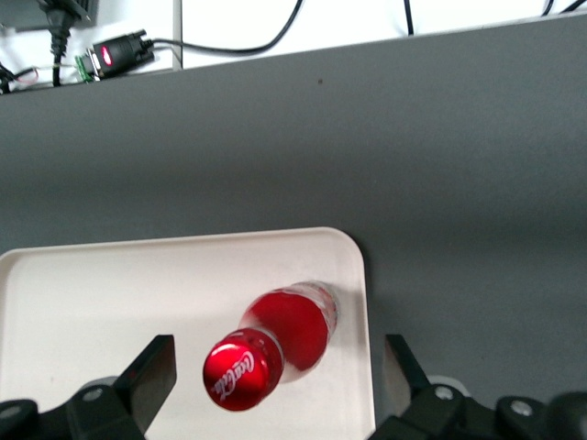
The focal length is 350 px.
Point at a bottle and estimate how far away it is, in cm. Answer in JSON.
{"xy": [233, 362], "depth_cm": 13.2}
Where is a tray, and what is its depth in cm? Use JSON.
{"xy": [83, 307], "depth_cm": 34.7}
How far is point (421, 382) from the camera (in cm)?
10.3
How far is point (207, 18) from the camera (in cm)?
37.3
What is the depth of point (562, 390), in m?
0.271
